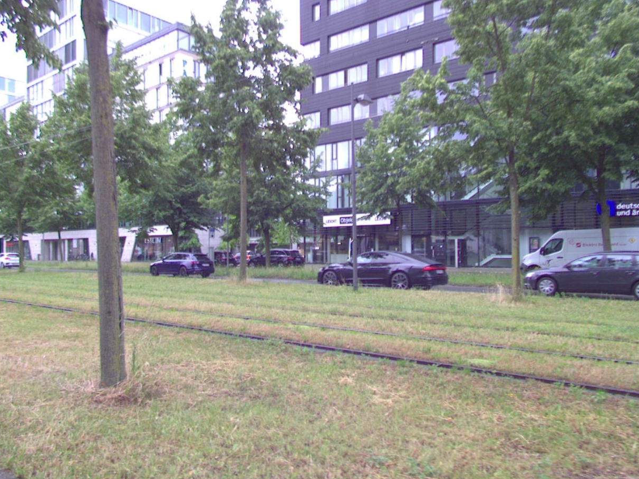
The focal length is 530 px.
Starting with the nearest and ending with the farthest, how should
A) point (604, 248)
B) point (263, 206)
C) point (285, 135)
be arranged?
point (285, 135) → point (604, 248) → point (263, 206)

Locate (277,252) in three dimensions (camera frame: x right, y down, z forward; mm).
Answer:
(-4954, 1495, 61442)

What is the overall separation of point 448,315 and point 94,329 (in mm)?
6744

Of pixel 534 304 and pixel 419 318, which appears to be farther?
pixel 534 304

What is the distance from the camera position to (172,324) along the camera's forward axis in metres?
9.54

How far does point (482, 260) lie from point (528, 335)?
118 feet

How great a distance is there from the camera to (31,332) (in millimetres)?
8758

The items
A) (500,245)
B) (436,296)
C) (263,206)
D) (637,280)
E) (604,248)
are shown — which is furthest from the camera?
(500,245)

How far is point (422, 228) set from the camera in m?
44.8

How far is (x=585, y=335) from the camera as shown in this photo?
833 cm

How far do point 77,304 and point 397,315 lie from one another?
8361 millimetres

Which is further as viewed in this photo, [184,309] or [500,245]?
[500,245]

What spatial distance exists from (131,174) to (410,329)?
784 inches

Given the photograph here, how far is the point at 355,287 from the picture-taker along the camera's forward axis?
16406 mm

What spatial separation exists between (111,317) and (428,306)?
23.6 feet

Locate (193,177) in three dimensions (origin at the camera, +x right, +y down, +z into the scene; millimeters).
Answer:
(-5251, -2524, 21610)

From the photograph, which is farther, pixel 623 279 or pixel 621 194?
pixel 621 194

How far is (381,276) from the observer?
59.8 feet

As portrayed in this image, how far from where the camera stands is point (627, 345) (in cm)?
733

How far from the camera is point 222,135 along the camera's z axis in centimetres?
2127

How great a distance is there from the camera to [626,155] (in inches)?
819

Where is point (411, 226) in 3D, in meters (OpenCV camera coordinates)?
(7.43, -1.03, 43.32)

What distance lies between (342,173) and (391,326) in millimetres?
39033
